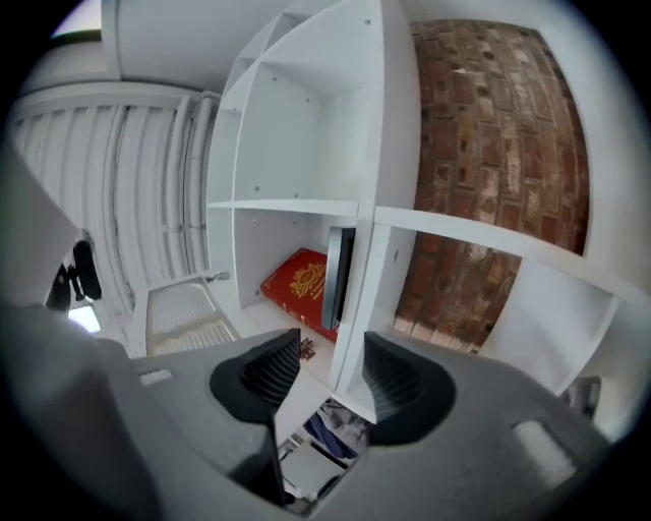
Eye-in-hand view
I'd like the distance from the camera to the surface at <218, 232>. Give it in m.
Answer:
0.558 m.
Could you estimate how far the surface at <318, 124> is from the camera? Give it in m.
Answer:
0.419 m.
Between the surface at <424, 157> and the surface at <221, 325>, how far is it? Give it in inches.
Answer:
26.6 in.
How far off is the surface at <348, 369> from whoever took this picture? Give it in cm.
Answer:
18.6 cm.
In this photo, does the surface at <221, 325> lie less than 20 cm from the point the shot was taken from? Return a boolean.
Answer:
False
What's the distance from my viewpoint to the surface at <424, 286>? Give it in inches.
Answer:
15.1 in.
